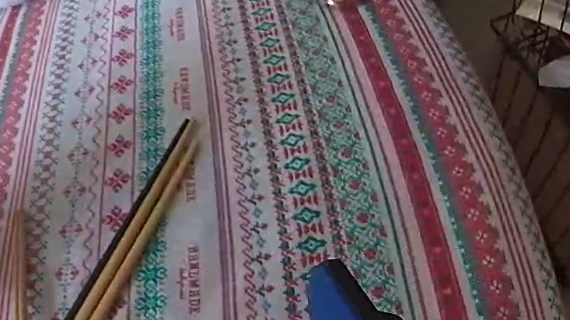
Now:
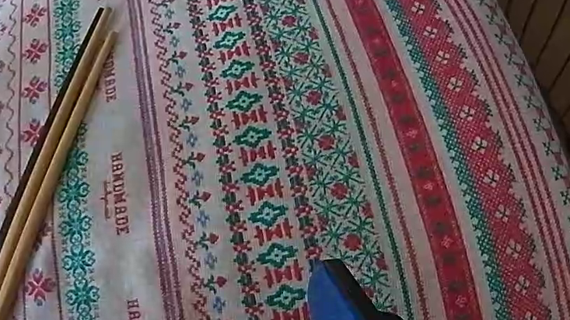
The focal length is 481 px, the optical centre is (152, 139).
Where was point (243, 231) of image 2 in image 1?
[299, 319]
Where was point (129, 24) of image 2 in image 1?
[210, 137]
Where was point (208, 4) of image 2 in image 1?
[280, 130]
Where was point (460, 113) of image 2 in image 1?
[475, 236]
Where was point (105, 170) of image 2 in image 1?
[182, 259]
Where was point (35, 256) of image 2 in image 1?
out of view
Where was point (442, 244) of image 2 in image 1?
out of view
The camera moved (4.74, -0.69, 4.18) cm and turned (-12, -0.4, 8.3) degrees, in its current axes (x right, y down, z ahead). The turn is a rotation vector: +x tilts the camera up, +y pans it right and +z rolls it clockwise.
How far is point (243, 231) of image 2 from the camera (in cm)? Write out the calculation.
Match in image 1: (299, 319)
Lens distortion: too large to triangulate
Depth by eye ≈ 19.6 cm
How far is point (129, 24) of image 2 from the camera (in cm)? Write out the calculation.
Match in image 1: (210, 137)
Lens distortion: small
With the camera's turn undone = (210, 137) rotated by (12, 0.4, -8.3) degrees = (207, 26)
Parallax in x = 207 - 129 = 78 px
Pixels from centre = 207 - 152 = 55 px
Depth = (focal length * move right - pixels from centre * move ahead) / parallax = (481 * 4.74 - 55 * 4.18) / 78 = (2279.94 - 229.9) / 78 = 2050.04 / 78 = 26.3 cm
